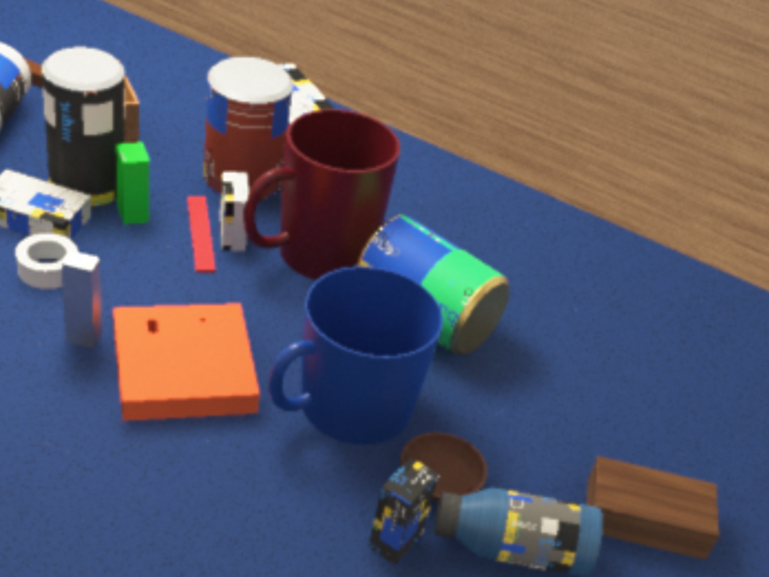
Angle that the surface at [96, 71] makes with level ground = 1 deg
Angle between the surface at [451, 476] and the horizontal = 0 deg
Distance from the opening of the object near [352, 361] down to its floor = 3.5 inches
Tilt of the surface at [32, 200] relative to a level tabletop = 1 deg
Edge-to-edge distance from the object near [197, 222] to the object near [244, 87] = 0.4 inches
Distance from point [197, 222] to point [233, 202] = 2.6 inches
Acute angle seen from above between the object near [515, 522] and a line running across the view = 6 deg
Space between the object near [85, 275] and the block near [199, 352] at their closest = 0.4 inches
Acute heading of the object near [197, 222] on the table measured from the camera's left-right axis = 79 deg
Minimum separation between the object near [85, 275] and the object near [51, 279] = 2.1 inches
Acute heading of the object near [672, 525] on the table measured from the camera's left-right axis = 10 deg
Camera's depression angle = 38 deg
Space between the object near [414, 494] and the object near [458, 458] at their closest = 0.9 inches
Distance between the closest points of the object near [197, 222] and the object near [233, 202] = 0.3 inches
